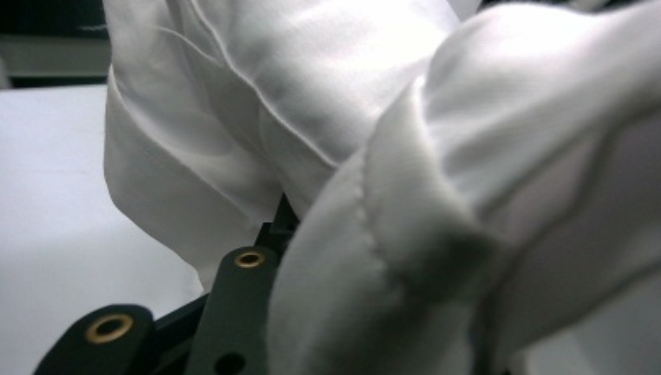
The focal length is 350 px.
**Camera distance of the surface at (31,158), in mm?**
approximately 285mm

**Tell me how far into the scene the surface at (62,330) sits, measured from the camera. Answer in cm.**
approximately 18.0cm

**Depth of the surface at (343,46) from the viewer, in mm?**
approximately 84mm

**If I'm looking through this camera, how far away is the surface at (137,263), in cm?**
approximately 22.3cm

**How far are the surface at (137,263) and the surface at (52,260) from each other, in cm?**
approximately 4.7cm

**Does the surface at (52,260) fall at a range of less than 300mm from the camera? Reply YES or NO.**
YES

